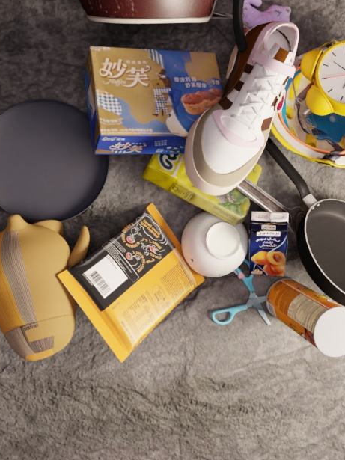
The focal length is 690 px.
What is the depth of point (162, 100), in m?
1.034
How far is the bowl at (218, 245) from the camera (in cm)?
113.8
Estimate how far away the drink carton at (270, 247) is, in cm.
113.4
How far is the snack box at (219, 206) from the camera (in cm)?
111.9
